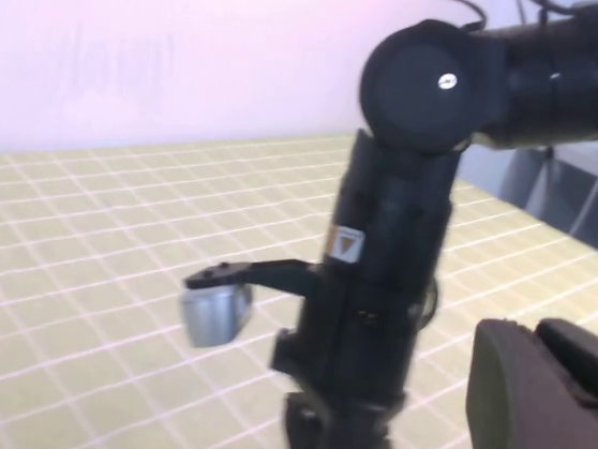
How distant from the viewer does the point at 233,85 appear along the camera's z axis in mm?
809

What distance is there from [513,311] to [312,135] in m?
0.410

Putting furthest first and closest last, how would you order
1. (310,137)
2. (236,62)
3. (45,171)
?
(310,137) > (236,62) > (45,171)

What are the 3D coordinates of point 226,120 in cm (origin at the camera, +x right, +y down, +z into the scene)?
(-9.3, -13.4, 83.4)

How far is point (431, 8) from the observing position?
3.045 ft

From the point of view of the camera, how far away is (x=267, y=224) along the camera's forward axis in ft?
2.186

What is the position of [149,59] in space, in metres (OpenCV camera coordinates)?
(-0.167, -0.184, 0.722)

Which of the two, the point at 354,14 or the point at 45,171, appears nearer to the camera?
the point at 45,171

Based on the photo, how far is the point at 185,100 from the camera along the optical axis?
780mm

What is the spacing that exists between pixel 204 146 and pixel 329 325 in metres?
0.548

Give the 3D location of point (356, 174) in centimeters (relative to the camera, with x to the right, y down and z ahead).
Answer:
(2.7, -2.3, 30.1)

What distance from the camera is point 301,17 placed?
0.813 metres

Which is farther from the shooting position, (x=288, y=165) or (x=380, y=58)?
(x=288, y=165)

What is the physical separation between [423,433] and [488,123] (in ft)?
0.808

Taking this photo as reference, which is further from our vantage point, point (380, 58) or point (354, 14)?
point (354, 14)

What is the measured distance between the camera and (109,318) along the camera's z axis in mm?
487

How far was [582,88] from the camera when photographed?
0.283 metres

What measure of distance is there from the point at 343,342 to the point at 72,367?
0.749ft

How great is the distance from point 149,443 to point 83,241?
234 mm

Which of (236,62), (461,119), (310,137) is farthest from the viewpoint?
(310,137)

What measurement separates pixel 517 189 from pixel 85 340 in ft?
3.337

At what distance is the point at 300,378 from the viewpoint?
1.007 feet

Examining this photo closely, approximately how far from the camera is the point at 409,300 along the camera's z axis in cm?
30.2
